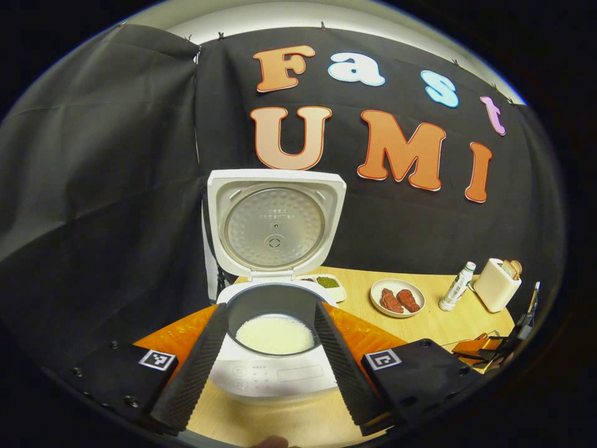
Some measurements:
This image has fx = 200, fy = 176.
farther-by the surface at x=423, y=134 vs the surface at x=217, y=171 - 28 cm
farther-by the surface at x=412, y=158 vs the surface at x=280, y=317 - 20 cm
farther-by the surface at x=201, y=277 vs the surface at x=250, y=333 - 64 cm
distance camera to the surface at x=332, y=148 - 69 cm
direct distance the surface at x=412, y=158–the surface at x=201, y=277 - 122 cm
